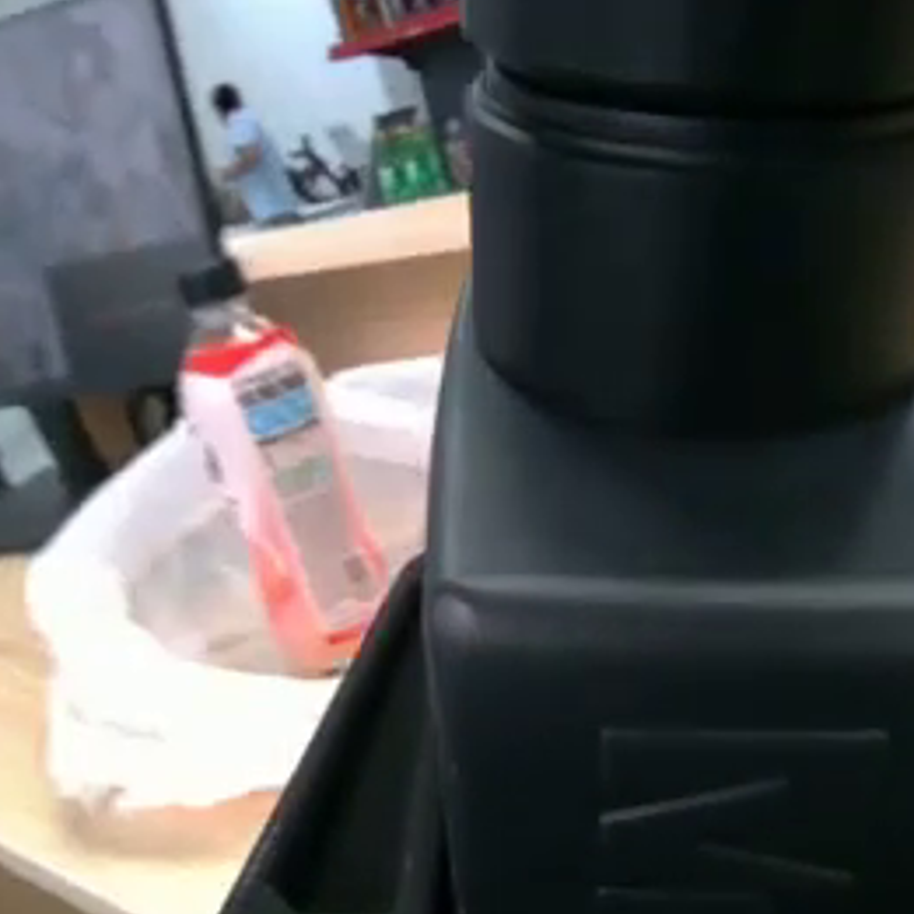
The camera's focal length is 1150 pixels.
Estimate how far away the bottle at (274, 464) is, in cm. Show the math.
Physical size ≈ 5.7 cm
Opposite edges: (221, 486), (335, 440)
Apparent size = √((335 − 221)² + (486 − 440)²) = 123 px
Distance = focal length × physical size / apparent size = 1150 × 5.7 / 123 = 53.3 cm
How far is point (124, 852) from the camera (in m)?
0.498
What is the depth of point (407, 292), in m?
0.920
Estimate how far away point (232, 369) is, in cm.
50.8
